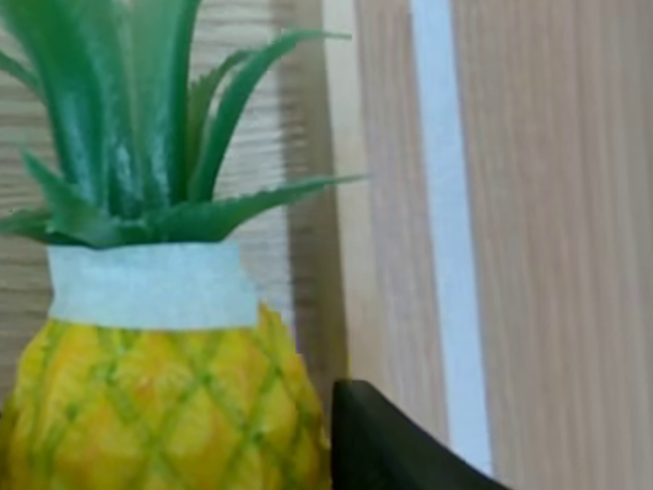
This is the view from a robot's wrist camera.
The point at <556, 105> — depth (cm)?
20.4

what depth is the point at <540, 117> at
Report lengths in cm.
20.2

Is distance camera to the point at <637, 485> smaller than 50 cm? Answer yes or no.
yes

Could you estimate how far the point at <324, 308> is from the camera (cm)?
15.9

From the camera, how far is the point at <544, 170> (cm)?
20.2

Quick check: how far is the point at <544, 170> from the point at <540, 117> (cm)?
1.5

